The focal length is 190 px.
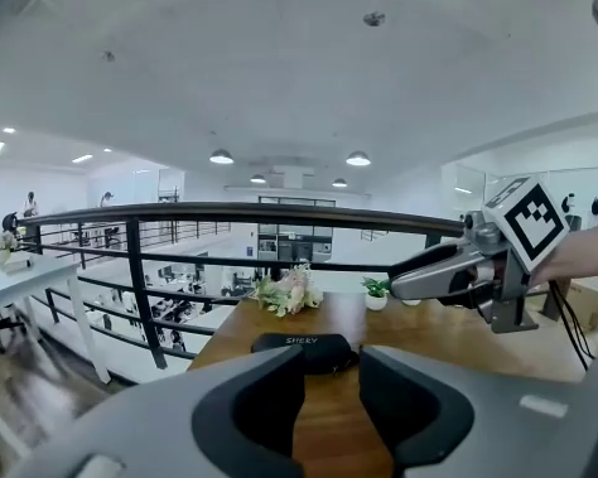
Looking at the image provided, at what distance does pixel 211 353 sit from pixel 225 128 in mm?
5023

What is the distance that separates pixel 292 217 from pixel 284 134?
4333 mm

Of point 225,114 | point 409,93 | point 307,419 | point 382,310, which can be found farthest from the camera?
point 225,114

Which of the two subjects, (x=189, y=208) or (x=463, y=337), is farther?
(x=189, y=208)

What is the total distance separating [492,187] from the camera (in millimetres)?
2776

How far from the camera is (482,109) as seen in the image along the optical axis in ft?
5.019

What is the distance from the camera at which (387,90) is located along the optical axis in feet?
7.894

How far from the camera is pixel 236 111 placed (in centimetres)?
366.3

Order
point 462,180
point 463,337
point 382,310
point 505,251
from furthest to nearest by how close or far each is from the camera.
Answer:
1. point 462,180
2. point 382,310
3. point 463,337
4. point 505,251

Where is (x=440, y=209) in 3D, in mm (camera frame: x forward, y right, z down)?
(3048, 2696, -626)

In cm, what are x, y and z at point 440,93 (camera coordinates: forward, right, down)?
(191.8, 189.1, -216.1)

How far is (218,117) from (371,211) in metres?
4.527

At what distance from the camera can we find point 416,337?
1.101 ft

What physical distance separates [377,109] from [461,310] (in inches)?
143.95

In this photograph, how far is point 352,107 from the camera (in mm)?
3084

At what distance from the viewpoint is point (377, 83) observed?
236.7 cm

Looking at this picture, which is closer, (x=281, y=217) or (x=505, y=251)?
(x=505, y=251)

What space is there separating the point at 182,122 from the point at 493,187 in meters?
6.632

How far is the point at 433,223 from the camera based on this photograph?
66.3 cm

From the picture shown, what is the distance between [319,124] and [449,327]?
14.228ft

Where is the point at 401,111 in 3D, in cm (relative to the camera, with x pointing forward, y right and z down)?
(270.0, 167.0, -227.1)

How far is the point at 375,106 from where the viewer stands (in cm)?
286.2

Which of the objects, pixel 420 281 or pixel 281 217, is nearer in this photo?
pixel 420 281
